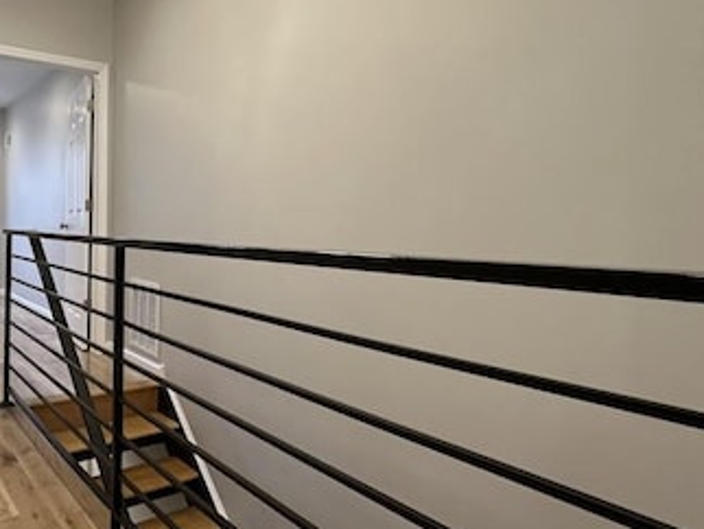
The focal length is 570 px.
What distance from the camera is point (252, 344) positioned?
8.48 feet

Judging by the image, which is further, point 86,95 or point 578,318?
point 86,95

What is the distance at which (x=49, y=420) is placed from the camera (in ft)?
8.23

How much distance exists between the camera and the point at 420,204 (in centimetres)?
182

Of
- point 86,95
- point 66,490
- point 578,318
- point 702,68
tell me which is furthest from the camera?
point 86,95

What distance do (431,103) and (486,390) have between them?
86cm

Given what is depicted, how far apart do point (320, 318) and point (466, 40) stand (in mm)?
1105

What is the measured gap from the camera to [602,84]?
1.40 m

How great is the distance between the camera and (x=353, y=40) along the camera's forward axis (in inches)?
78.6

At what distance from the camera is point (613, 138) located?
1.39 meters

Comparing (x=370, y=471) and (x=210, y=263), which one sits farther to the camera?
(x=210, y=263)

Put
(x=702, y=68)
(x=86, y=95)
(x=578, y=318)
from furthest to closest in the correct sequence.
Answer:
(x=86, y=95) → (x=578, y=318) → (x=702, y=68)

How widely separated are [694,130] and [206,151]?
7.05 feet

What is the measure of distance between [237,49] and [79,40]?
1.66 meters

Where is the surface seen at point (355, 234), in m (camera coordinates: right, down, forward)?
(-0.01, -0.11, 2.04)

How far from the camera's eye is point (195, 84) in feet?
9.41

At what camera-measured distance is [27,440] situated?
2.23m

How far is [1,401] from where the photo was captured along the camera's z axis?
2.66 meters

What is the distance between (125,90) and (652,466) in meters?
3.43

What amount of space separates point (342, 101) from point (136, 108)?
1920mm

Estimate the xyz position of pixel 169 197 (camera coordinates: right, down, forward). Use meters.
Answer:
(-1.07, -0.39, 3.13)

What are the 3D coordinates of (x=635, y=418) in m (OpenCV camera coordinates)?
(0.62, 0.34, 1.40)

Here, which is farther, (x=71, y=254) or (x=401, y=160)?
(x=71, y=254)
